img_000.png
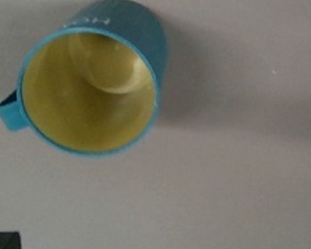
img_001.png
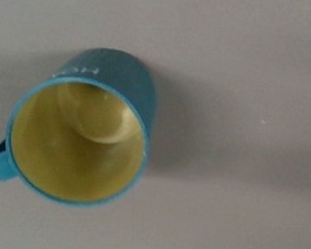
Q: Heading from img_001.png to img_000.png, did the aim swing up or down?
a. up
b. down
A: b. down
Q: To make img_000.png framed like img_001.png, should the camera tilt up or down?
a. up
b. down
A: a. up
